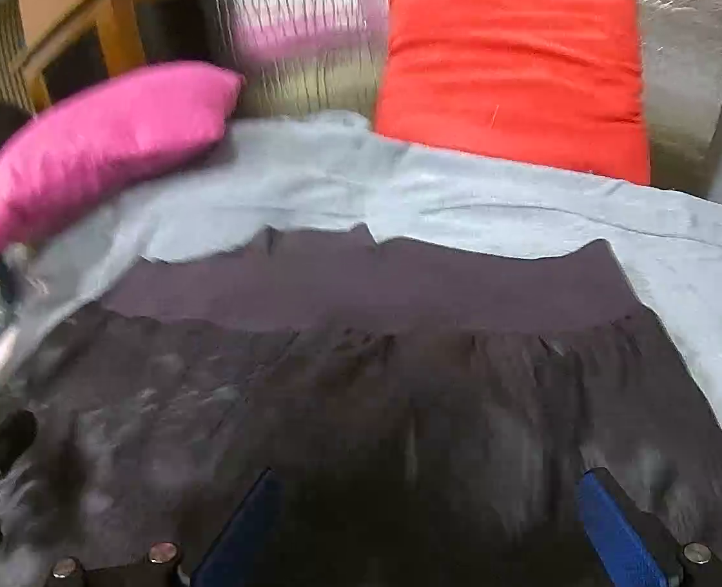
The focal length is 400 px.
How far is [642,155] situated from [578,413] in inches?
17.03

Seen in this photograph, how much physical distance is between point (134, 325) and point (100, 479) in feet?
0.442

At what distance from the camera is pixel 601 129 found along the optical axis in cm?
41.0

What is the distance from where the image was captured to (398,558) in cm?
12.2

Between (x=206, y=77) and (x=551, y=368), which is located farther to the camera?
(x=206, y=77)

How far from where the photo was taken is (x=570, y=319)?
0.679ft

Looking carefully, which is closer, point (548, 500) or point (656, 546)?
point (656, 546)

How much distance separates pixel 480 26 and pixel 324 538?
604mm

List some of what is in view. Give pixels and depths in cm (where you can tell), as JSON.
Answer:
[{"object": "light blue sheet", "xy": [708, 302], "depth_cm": 22.5}, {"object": "plain waistband", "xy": [392, 295], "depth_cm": 25.2}, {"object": "pink pillow", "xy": [96, 147]}, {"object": "red cushion", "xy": [516, 75], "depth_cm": 44.2}]

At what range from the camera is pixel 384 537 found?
5.10 inches

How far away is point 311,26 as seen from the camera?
61.9cm

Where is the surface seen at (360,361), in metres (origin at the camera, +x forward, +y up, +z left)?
(0.204, -0.035, 0.001)

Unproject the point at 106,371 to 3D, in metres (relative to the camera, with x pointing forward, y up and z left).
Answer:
(0.246, -0.048, 0.191)

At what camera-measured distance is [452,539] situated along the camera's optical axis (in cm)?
12.5

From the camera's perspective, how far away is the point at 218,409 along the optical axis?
199 mm

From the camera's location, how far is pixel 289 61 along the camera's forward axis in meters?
0.684

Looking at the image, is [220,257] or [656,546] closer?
[656,546]

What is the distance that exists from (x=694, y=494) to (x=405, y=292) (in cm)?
20.2
